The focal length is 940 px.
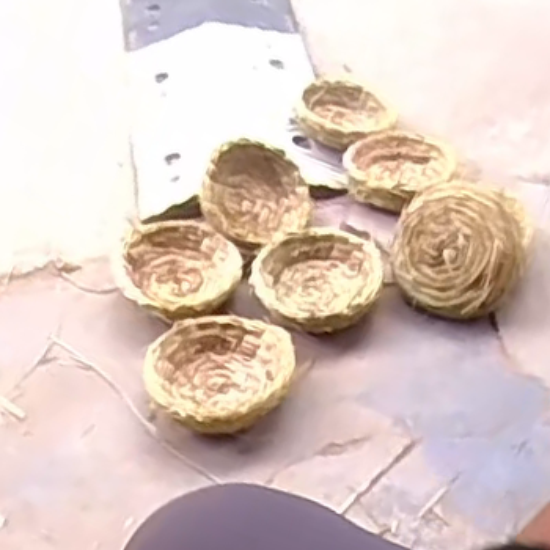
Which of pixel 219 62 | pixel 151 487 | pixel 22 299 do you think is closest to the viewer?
pixel 151 487

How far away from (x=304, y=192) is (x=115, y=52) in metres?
0.673

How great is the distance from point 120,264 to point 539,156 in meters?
0.747

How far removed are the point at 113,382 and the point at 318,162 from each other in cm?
55.3

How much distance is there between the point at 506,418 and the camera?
117.3cm

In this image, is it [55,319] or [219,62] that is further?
[219,62]

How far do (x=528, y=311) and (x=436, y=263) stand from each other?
14.5 cm

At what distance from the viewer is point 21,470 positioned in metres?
1.156

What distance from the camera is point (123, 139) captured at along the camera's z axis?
1.660m

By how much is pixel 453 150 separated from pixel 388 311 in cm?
39.1

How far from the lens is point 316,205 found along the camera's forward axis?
147.4 cm

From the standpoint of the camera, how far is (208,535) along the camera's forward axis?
0.497 m

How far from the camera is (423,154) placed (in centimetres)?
153.8

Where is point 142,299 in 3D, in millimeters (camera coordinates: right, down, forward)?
(-177, 33, 1269)

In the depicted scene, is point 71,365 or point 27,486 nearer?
point 27,486

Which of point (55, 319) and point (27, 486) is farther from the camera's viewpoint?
point (55, 319)

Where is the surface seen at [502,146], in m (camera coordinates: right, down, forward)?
(0.394, -0.222, 1.615)

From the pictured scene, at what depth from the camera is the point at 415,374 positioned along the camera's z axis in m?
1.233

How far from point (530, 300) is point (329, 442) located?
14.43 inches

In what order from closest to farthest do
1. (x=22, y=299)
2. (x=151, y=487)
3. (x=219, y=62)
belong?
(x=151, y=487), (x=22, y=299), (x=219, y=62)

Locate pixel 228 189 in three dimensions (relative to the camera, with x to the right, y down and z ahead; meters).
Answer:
(-0.069, -0.129, 1.421)

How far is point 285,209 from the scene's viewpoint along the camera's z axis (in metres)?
1.458

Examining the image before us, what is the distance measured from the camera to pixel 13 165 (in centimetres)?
164.8
